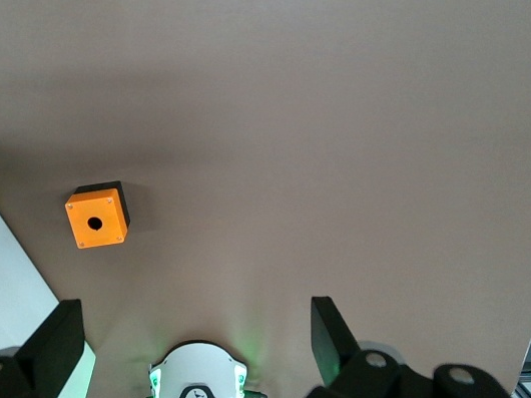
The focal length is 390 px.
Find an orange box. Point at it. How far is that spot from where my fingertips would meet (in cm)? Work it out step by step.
Where the fingertips would meet: at (197, 303), depth ≈ 16.4 cm
Orange box: at (96, 208), depth ≈ 56.9 cm
Forward = object depth - fingertip depth = 56.9 - 16.4 = 40.5 cm
Right of the fingertips ≈ -17.5 cm
Down from the fingertips ≈ 0.8 cm
Straight-line distance = √(forward² + right² + down²) = √(40.5² + (-17.5)² + 0.8²) = 44.1 cm
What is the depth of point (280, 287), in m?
0.707
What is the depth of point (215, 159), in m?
0.618
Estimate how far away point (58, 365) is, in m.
0.127
